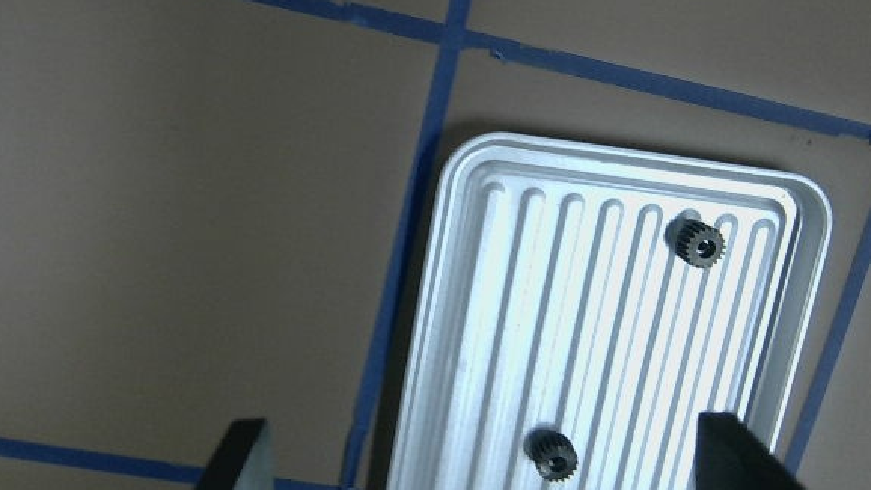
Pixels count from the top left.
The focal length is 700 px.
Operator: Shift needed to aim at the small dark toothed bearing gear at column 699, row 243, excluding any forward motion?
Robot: 0.122 m right / 0.005 m up
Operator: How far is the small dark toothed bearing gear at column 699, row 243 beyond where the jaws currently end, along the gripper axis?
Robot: 0.188 m
